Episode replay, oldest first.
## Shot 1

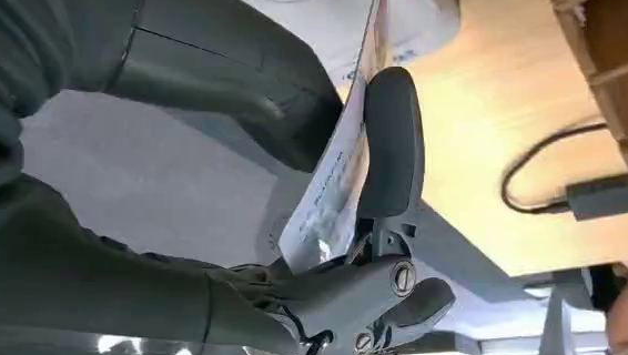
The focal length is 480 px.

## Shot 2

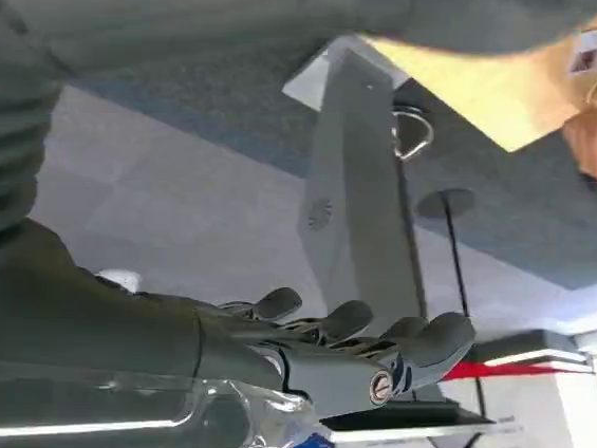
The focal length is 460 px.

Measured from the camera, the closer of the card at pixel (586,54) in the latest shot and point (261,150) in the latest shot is the card at pixel (586,54) in the latest shot.
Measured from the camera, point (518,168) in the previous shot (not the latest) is 35.9 centimeters away.
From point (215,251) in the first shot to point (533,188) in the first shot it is 276.4 centimeters.
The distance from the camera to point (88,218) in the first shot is 260.0 centimeters.
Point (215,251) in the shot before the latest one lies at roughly 300.5 centimeters from the camera.
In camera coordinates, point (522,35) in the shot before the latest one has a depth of 24.6 centimeters.
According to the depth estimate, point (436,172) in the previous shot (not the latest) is 37.5 centimeters from the camera.
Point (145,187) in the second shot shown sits 204.1 centimeters from the camera.
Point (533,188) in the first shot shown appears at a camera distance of 39.1 centimeters.
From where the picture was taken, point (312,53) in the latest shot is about 137.8 centimeters away.
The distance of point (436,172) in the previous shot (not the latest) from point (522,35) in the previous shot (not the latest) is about 14.8 centimeters.
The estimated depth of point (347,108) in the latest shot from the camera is 124.8 centimeters.
